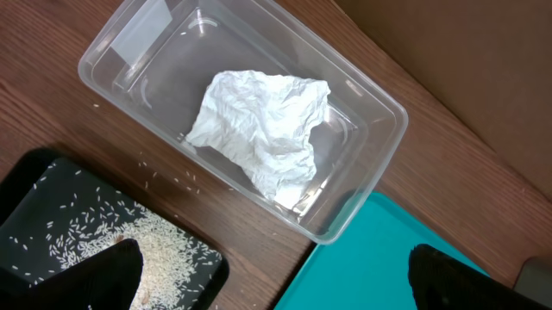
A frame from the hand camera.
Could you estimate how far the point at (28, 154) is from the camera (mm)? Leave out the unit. 317
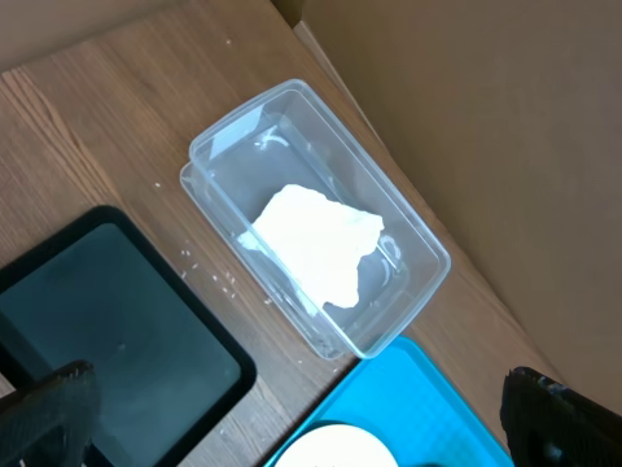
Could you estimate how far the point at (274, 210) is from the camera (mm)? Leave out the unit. 543
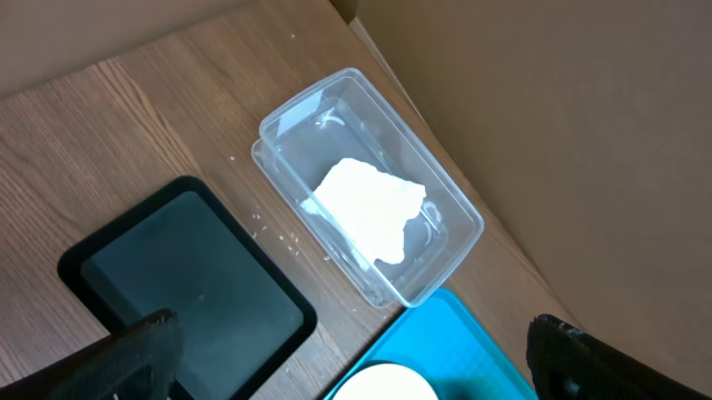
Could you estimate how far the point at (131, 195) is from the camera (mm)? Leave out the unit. 477
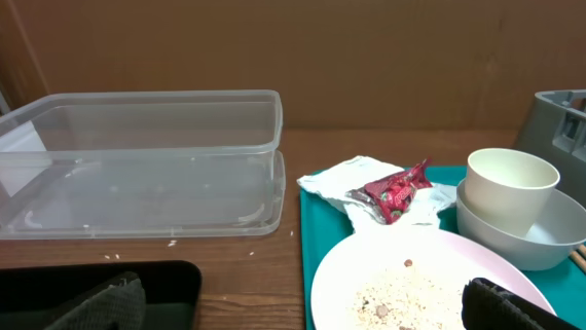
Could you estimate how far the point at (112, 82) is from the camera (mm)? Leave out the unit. 619
